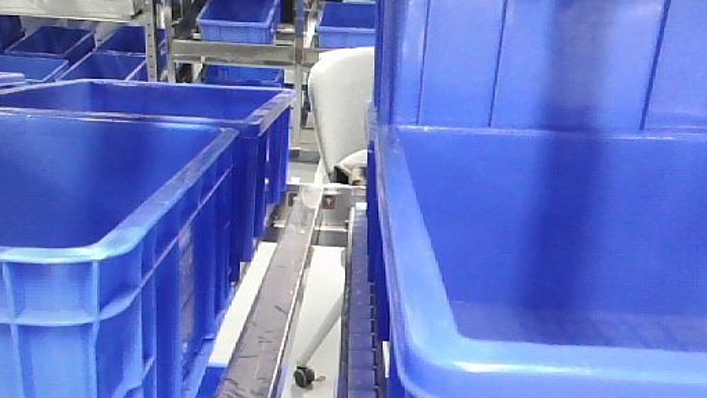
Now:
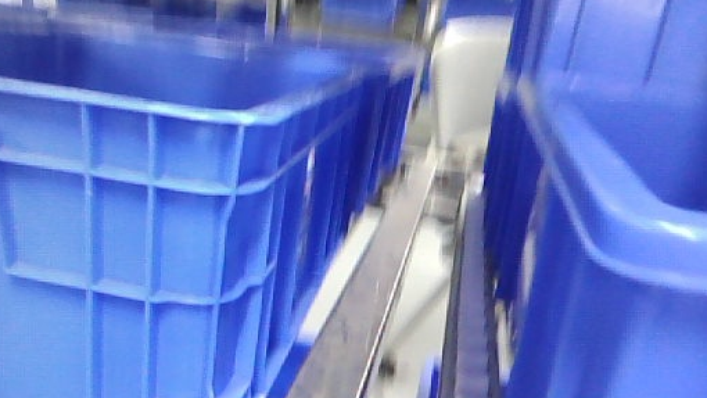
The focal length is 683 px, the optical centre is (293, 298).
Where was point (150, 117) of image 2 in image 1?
[3, 264]
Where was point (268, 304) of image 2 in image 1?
[152, 396]
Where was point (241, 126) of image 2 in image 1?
[95, 262]
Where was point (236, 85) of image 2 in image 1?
[110, 151]
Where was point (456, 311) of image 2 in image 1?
[345, 351]
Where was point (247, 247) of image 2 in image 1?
[121, 356]
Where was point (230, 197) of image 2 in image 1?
[94, 324]
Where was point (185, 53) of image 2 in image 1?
[54, 124]
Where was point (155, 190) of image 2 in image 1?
[18, 327]
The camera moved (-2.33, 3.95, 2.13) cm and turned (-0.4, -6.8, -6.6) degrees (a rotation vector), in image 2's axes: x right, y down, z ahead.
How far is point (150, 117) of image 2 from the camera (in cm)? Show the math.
Match in image 1: (3, 264)
Lens distortion: small
Corrected for the turn = (3, 264) rotated by (0.4, 6.8, 6.6) degrees = (100, 233)
Parallax in y = 233 - 117 = 116 px
Pixels from centre = 233 - 298 = -65 px
Depth = (focal length * move down - pixels from centre * move ahead) / parallax = (683 * 3.95 - (-65) * 2.13) / 116 = (2697.85 - (-138.45)) / 116 = 2836.3 / 116 = 24.5 cm
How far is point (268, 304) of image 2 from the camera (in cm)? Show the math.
Match in image 1: (152, 396)
Lens distortion: small
Corrected for the turn = (152, 396) rotated by (0.4, 6.8, 6.6) degrees = (225, 378)
Parallax in y = 378 - 304 = 74 px
Pixels from centre = 378 - 298 = 80 px
Depth = (focal length * move down - pixels from centre * move ahead) / parallax = (683 * 3.95 - 80 * 2.13) / 74 = (2697.85 - 170.4) / 74 = 2527.45 / 74 = 34.2 cm
